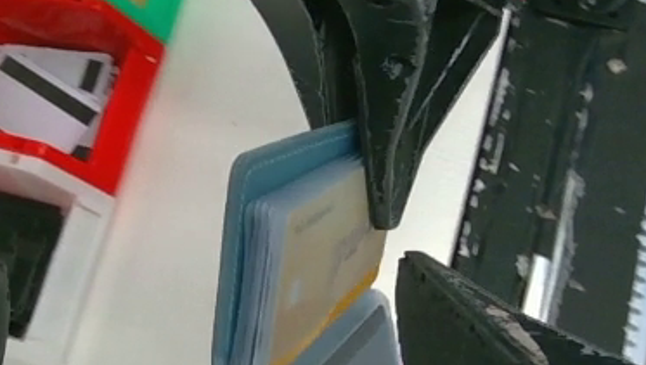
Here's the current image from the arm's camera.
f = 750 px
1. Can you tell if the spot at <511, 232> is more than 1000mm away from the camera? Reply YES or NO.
NO
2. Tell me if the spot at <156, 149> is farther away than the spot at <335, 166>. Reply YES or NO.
YES
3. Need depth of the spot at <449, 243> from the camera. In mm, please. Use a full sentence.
The spot at <449, 243> is at a depth of 531mm.
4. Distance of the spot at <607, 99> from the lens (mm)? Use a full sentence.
Looking through the camera, the spot at <607, 99> is about 571mm away.
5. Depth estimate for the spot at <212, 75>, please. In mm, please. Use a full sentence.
The range from the camera to the spot at <212, 75> is 561mm.
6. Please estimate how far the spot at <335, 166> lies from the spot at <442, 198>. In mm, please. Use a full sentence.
A string stretched from the spot at <335, 166> to the spot at <442, 198> would measure 329mm.
